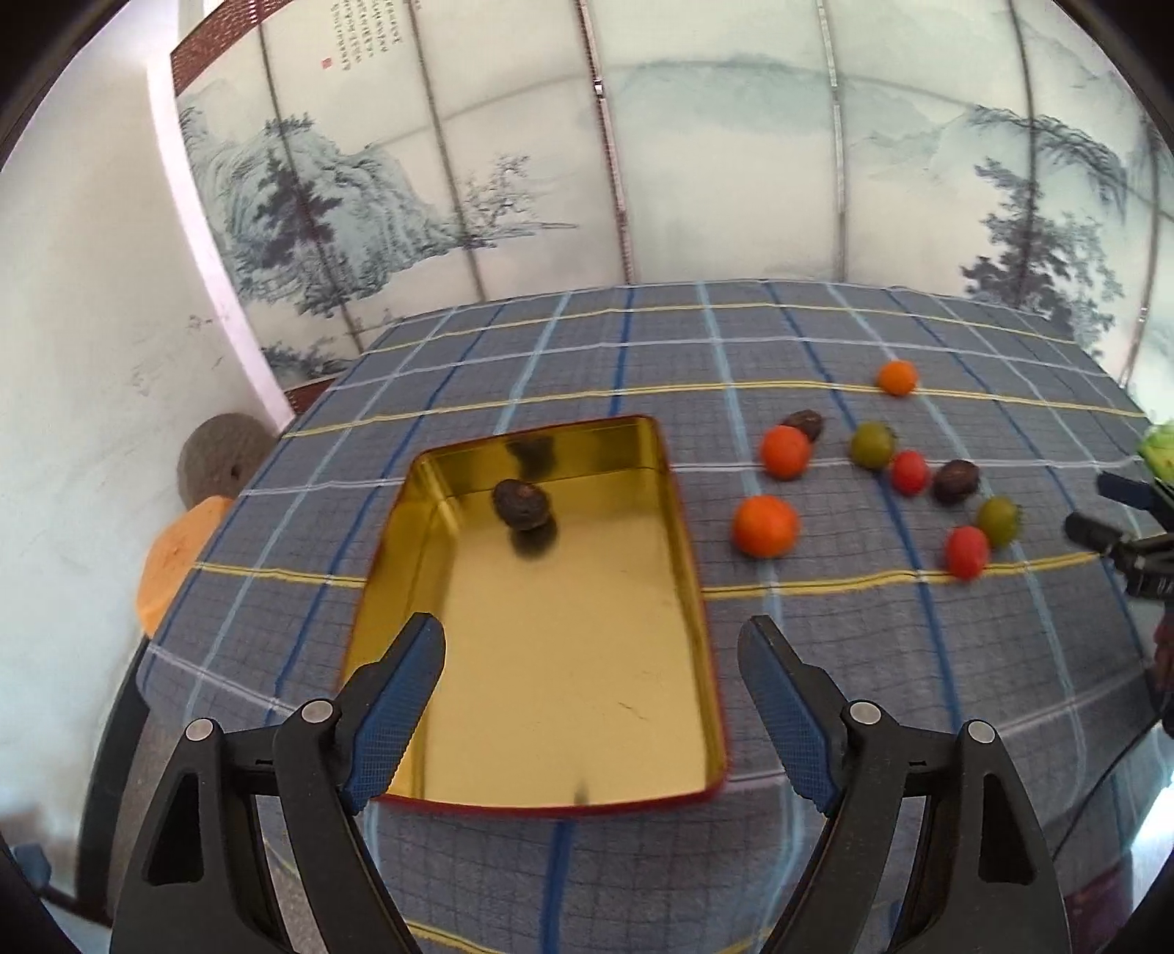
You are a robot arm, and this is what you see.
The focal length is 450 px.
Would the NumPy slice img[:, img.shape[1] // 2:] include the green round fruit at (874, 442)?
yes
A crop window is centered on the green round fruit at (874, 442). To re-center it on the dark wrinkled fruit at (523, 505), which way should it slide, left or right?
left
